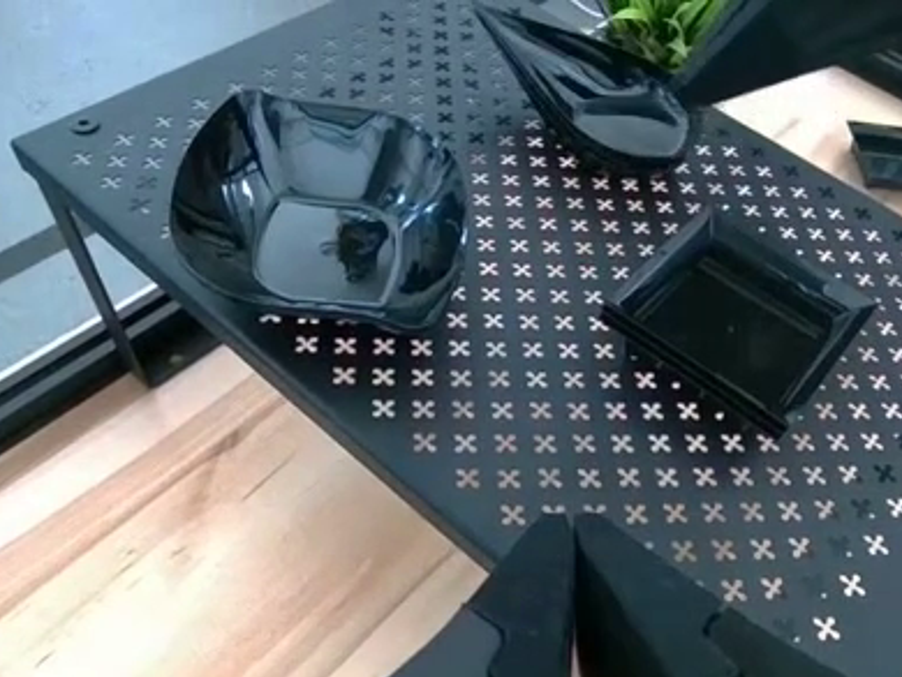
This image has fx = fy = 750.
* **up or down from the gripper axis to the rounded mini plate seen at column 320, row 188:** up
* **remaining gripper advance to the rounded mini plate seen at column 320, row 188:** 16 centimeters
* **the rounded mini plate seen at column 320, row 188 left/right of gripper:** left
